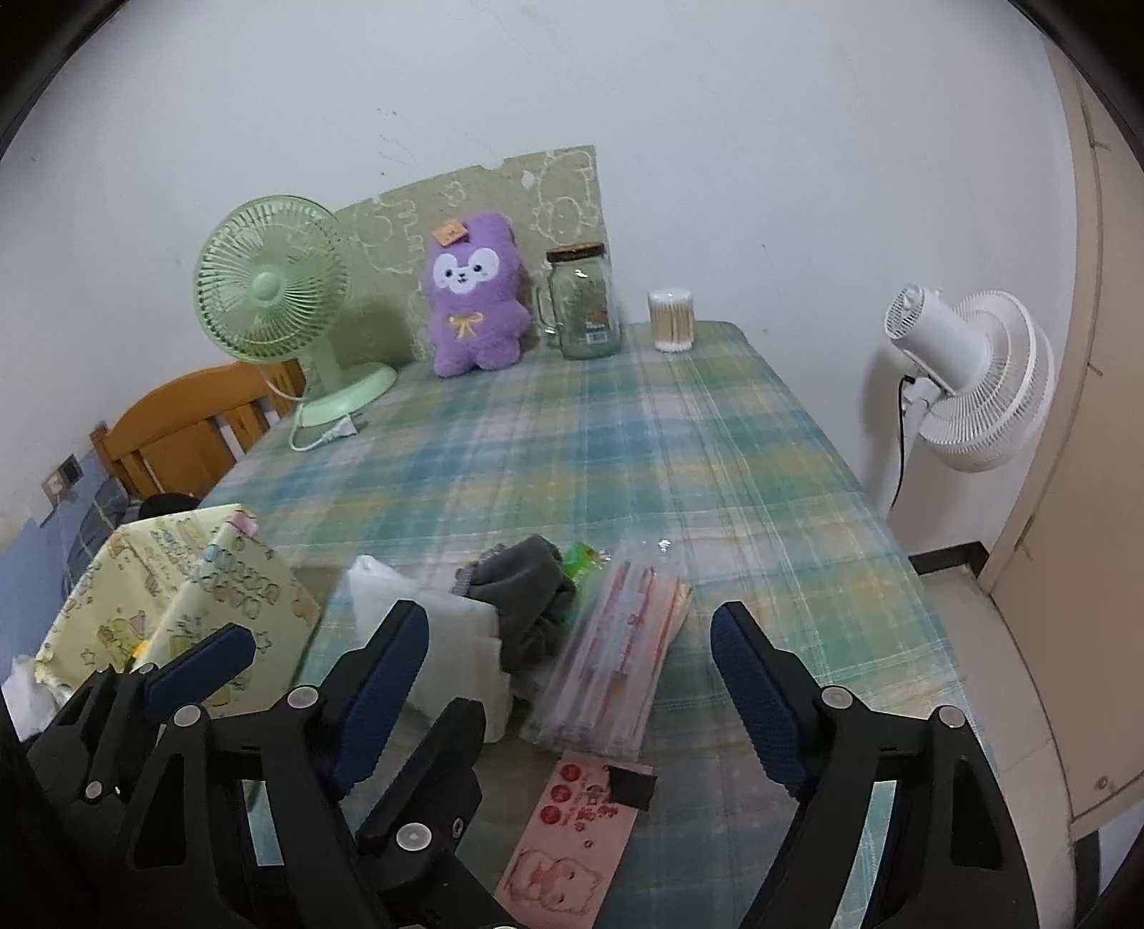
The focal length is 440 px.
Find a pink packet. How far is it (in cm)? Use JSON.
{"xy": [565, 859], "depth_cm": 12.4}
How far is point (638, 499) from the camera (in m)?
0.302
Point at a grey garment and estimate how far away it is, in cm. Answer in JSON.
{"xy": [522, 579], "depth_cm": 18.4}
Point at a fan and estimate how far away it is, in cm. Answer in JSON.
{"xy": [272, 275], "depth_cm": 37.4}
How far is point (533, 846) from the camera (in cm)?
13.0
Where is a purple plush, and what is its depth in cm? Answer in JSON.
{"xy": [478, 324], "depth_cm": 51.8}
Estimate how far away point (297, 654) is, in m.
0.223
